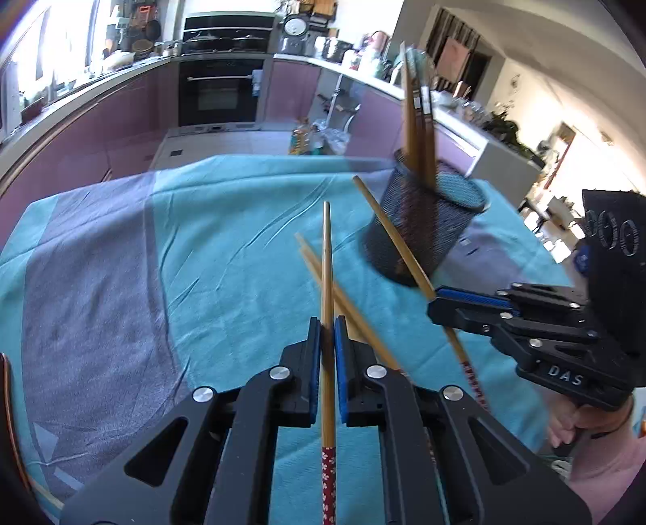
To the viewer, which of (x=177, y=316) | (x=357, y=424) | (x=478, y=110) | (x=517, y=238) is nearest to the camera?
(x=357, y=424)

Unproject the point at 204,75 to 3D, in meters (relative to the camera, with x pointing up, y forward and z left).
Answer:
(1.476, 1.394, 0.958)

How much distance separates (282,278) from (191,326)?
74 millimetres

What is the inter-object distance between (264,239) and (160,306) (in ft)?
0.324

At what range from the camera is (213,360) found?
0.128 meters

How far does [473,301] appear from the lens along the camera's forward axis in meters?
0.123

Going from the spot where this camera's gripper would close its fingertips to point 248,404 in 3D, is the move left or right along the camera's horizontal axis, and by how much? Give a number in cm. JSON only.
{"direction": "left", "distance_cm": 2.1}

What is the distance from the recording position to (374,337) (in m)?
0.161

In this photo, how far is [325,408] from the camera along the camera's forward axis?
0.310 ft

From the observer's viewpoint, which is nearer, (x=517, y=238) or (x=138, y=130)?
(x=517, y=238)

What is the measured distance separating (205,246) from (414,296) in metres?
0.174

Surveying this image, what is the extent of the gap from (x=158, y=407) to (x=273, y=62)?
223.4 centimetres

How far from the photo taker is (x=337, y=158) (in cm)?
31.0

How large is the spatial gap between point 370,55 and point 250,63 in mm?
962

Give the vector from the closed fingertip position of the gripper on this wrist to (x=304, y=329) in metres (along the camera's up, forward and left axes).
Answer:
(-0.010, 0.027, 0.013)

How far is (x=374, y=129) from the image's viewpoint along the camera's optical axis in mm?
1098

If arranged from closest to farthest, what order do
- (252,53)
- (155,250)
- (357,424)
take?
(357,424), (155,250), (252,53)

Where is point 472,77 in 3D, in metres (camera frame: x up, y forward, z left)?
(2.835, 2.536, -2.279)

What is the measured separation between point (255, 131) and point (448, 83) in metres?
2.713

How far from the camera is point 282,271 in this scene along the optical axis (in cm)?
18.4

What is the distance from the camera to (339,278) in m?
0.192

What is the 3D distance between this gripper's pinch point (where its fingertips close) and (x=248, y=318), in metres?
0.054

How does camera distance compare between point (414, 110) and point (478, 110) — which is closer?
point (414, 110)

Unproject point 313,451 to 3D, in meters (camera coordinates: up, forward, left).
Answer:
(-0.103, 0.106, 0.006)

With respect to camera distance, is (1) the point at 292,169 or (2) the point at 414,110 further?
(1) the point at 292,169

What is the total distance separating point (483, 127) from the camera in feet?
2.454

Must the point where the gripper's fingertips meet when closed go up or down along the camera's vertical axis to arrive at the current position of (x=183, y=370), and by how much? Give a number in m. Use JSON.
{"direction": "down", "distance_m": 0.029}
